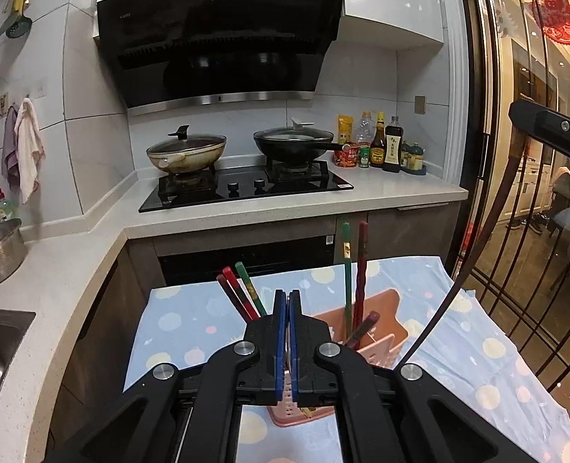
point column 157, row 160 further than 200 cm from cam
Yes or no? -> No.
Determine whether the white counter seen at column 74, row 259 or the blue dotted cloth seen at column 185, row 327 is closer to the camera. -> The blue dotted cloth.
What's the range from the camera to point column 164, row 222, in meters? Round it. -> 0.70 m.
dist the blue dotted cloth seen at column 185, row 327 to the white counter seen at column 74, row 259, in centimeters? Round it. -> 39 cm.
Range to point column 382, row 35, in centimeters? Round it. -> 88 cm.
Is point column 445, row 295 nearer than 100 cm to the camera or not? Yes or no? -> Yes.
